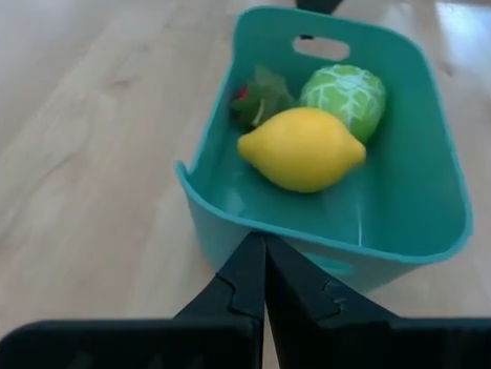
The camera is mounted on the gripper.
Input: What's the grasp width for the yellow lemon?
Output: 4.8 cm
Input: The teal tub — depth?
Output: 17.2 cm
